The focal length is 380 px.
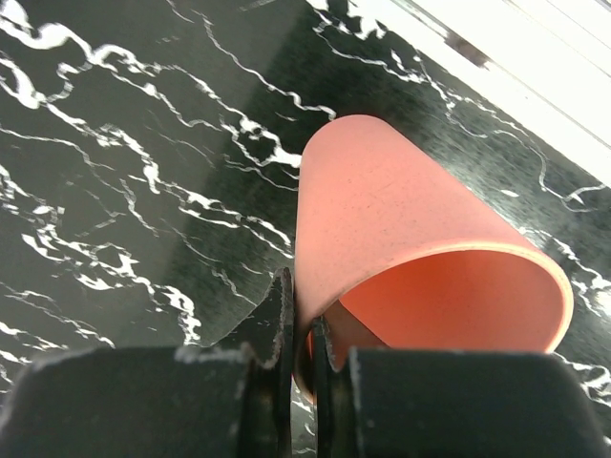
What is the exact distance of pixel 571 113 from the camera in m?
0.222

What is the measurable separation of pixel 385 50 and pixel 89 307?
31.0 centimetres

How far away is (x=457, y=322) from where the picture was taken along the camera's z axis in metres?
0.152

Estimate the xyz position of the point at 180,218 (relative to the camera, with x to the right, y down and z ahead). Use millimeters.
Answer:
(-96, -11, 279)

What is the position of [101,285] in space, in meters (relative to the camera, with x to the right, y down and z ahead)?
(-0.174, 0.044, 0.311)

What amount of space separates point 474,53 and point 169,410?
243 mm

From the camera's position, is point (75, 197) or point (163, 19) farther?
point (75, 197)

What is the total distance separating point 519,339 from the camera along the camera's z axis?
13.2 centimetres

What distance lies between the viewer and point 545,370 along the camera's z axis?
0.106ft

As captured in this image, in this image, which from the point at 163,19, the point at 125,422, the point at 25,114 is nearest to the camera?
the point at 125,422

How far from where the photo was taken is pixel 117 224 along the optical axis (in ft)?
0.944

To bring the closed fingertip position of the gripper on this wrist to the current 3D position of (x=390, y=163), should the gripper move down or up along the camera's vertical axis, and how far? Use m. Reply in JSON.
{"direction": "up", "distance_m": 0.044}

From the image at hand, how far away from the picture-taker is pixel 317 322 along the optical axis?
0.311 ft

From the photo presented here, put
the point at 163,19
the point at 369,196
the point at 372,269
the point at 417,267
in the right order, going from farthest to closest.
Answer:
1. the point at 163,19
2. the point at 417,267
3. the point at 369,196
4. the point at 372,269

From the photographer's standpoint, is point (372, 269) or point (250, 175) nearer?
point (372, 269)

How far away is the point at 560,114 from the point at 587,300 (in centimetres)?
13.5

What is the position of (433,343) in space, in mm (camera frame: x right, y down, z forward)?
(51, 45, 152)

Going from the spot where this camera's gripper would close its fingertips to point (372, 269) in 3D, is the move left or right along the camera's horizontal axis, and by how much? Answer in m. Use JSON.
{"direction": "right", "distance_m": 0.017}

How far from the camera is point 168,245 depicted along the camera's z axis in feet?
0.949

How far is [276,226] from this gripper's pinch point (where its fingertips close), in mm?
127

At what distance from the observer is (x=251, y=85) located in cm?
23.8

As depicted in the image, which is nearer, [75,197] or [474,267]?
[474,267]

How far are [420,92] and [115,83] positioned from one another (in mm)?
199

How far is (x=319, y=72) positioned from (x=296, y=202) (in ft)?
0.283

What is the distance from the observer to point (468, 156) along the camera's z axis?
23.8 cm

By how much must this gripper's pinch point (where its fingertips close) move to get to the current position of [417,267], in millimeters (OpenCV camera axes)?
(53, -3, 27)

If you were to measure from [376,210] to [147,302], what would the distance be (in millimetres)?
264
